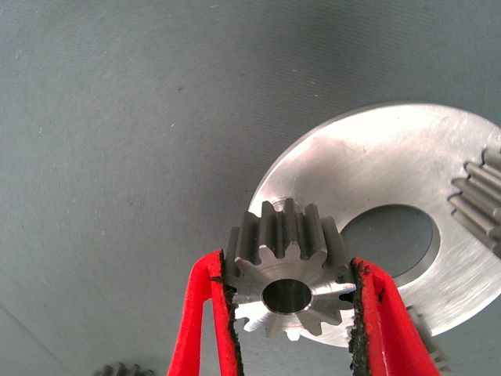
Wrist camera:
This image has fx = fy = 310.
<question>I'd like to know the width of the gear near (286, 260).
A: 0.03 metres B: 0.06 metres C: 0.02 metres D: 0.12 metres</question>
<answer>A</answer>
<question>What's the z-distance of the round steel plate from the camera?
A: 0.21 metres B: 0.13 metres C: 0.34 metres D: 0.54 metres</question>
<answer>B</answer>
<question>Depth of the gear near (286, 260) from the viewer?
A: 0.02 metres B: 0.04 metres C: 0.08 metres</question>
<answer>C</answer>
